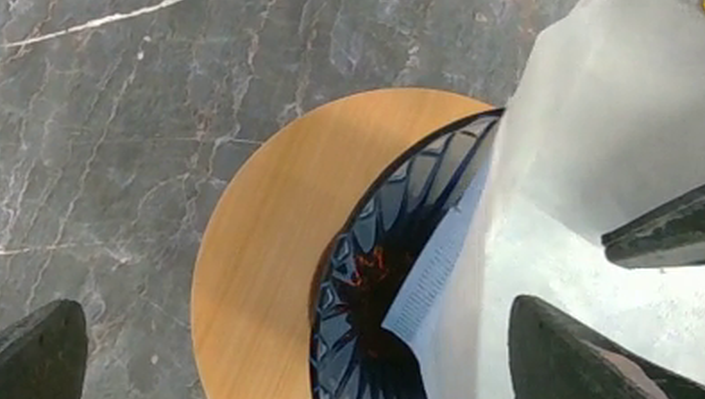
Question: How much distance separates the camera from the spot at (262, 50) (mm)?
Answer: 304 mm, roughly.

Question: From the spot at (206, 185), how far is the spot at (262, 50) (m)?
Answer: roughly 0.057 m

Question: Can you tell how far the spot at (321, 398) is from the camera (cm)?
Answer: Around 14.0 cm.

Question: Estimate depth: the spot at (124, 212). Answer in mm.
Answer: It's 285 mm away.

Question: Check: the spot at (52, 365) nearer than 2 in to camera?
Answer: No

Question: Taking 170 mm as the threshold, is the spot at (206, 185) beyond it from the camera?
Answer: Yes

